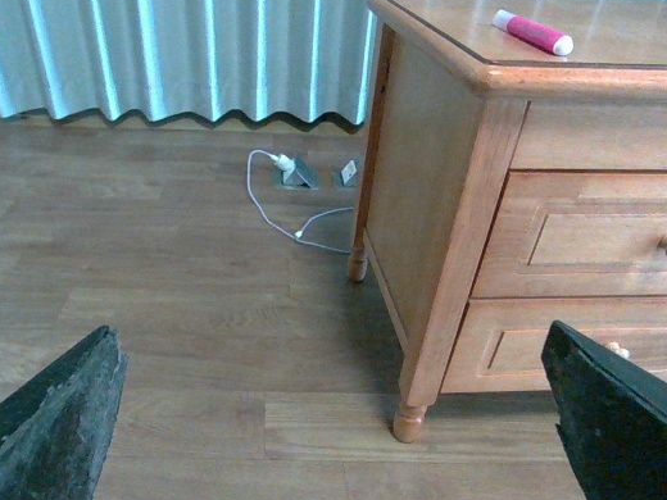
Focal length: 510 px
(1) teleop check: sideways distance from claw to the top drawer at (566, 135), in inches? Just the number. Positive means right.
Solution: +9.3
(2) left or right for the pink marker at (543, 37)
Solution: right
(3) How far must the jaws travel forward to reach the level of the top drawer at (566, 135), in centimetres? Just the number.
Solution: 33.9
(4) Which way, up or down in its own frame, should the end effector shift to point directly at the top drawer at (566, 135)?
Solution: down
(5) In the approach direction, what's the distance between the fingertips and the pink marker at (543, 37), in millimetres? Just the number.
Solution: 375
